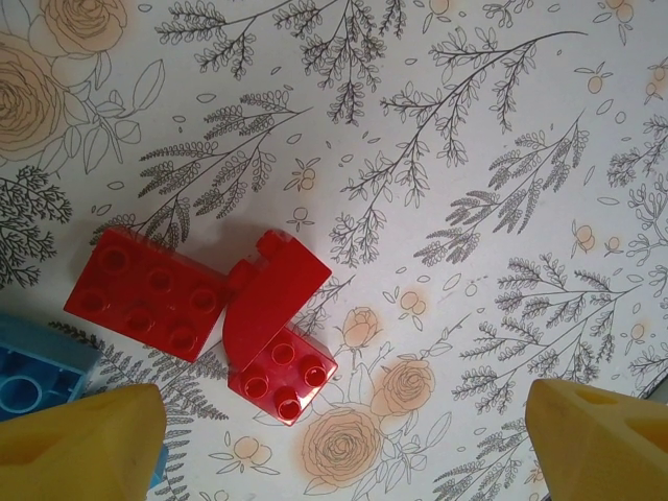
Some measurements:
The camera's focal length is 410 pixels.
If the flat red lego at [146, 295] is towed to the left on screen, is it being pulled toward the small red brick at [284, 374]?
no
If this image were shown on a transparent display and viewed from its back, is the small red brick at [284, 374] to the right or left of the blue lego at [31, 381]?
left
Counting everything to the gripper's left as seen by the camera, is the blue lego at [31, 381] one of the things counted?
yes
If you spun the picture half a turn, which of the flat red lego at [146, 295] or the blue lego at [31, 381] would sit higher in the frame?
the blue lego
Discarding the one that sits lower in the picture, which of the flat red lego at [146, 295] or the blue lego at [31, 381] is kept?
the flat red lego
